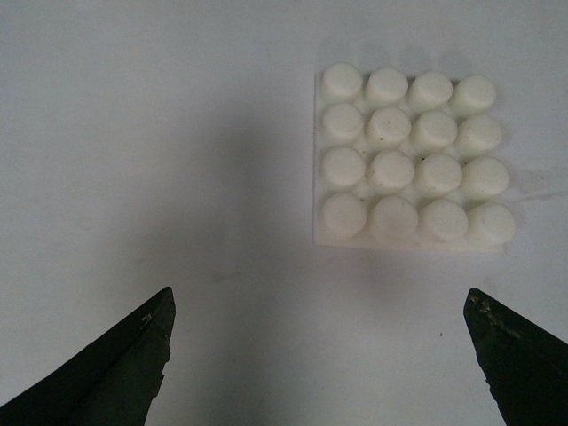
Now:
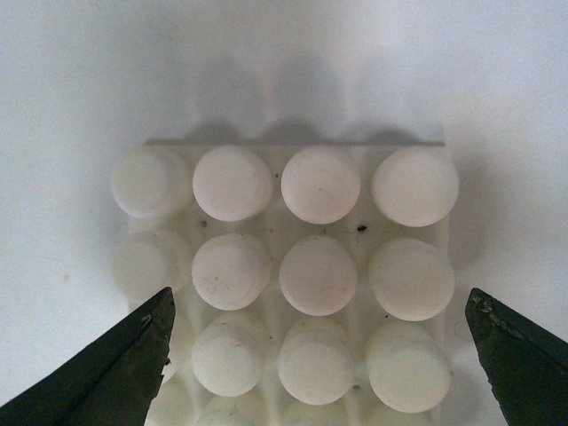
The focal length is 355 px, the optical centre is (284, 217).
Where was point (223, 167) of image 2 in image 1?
out of view
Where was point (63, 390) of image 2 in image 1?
on the gripper
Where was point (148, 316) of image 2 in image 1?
on the gripper
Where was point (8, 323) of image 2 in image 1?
out of view
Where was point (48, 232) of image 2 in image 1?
out of view
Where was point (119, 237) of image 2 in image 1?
out of view
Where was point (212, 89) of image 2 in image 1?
out of view
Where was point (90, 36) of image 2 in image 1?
out of view
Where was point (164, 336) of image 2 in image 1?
on the gripper
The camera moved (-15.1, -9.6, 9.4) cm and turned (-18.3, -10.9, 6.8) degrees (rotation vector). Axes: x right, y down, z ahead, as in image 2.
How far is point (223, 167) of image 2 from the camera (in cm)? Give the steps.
Same point in image 1: out of view, so can't triangulate
Estimated depth ≈ 11.9 cm
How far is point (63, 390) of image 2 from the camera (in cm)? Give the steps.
Same point in image 1: it moves with the camera, so can't triangulate
Estimated depth ≈ 6.2 cm
